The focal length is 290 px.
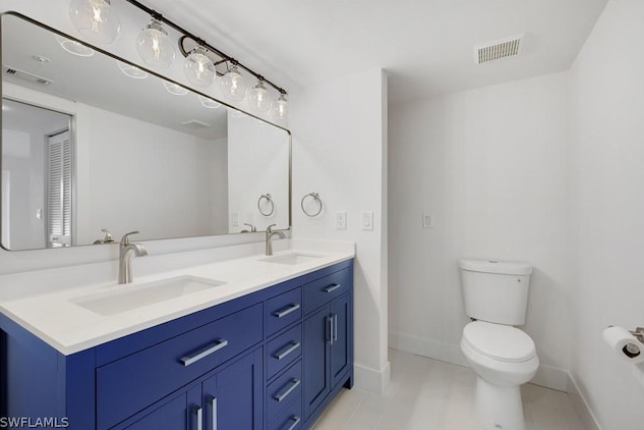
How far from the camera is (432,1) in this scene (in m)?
1.31

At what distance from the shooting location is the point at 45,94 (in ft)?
3.69

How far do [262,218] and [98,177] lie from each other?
1.01m

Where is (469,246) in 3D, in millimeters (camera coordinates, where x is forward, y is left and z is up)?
(2212, -1128, -238)

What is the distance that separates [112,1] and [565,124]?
264cm

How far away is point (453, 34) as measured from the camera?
1.54 m

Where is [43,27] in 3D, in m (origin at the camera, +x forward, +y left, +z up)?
(1.08, 1.04, 0.70)

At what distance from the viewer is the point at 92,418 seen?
2.25 ft

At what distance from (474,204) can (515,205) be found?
26cm

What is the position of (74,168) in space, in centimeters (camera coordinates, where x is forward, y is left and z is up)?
(119, 101, 19)

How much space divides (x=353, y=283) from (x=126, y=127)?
1.56 meters

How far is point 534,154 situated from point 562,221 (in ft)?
1.60

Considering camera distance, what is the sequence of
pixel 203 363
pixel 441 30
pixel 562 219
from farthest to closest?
pixel 562 219 → pixel 441 30 → pixel 203 363

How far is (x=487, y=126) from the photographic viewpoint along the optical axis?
2145 millimetres

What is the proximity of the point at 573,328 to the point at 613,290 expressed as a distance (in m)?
0.77

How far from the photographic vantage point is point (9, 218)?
102 centimetres

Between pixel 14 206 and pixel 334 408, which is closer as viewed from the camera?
pixel 14 206

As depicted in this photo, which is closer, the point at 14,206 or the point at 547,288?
the point at 14,206

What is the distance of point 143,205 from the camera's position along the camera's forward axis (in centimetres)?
141

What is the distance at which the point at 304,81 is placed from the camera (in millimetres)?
2071

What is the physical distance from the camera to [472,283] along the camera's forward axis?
2038 mm

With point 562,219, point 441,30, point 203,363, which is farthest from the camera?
point 562,219

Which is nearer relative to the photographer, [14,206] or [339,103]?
[14,206]
